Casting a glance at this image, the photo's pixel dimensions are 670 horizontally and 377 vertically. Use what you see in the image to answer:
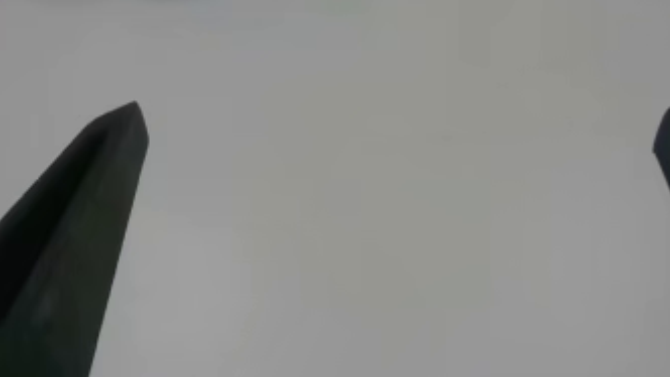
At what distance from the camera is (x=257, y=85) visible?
36.1cm

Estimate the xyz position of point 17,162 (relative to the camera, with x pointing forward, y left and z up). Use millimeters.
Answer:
(326, 158, 13)

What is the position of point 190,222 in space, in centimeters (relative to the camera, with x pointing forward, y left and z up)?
(29.3, 6.4, -1.5)

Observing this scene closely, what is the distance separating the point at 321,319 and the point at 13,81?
0.242m

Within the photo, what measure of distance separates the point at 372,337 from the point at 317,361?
0.074 feet

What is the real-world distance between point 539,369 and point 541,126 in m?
0.136

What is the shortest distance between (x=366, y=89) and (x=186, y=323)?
0.162 meters

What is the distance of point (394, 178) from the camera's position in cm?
30.7

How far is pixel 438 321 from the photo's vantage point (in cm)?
25.2

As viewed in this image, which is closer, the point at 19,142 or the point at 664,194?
the point at 664,194

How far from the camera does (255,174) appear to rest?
31.3cm

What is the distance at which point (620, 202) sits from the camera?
0.290 m

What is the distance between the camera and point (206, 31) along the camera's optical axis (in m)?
0.401

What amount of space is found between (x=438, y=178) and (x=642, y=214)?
9.1 cm

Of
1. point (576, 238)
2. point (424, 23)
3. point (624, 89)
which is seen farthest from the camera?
point (424, 23)

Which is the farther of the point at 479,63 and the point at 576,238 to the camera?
the point at 479,63

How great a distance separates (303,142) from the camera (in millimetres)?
327

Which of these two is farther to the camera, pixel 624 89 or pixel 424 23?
pixel 424 23

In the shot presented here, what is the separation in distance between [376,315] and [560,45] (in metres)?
0.214

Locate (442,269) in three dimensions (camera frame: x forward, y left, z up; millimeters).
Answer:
(270, -45, -33)

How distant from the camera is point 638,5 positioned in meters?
0.404

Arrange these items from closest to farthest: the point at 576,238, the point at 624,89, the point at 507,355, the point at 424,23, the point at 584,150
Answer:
the point at 507,355 → the point at 576,238 → the point at 584,150 → the point at 624,89 → the point at 424,23

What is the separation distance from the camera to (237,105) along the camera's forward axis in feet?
1.143
